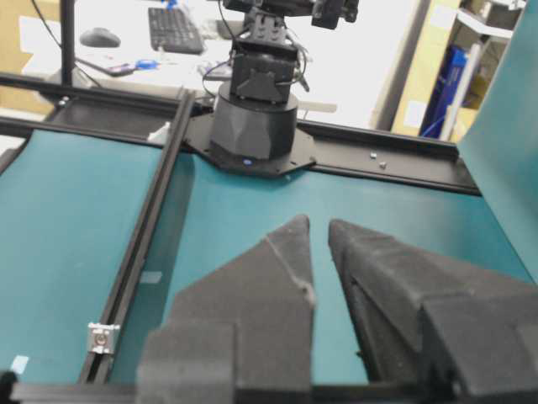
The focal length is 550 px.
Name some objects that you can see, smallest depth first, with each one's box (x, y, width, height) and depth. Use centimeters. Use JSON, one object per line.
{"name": "silver metal bracket", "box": [87, 323, 33, 31], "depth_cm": 42.2}
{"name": "small metal screw", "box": [94, 334, 14, 12], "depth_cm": 42.2}
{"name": "black computer mouse", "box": [80, 28, 41, 20], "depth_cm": 127.1}
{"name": "black keyboard", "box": [149, 8, 54, 46], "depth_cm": 142.9}

